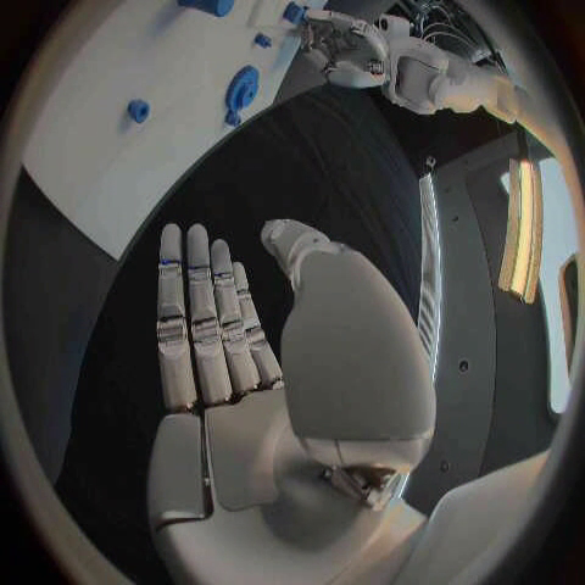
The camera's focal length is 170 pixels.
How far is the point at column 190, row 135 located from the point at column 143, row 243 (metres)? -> 0.129m.
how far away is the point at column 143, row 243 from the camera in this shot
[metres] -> 0.164m.
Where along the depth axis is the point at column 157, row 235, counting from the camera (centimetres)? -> 17.6cm.
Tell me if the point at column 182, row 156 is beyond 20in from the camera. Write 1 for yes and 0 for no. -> 0
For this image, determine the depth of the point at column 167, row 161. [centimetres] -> 14.1cm.
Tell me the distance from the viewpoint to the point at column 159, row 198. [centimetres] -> 16.6cm.
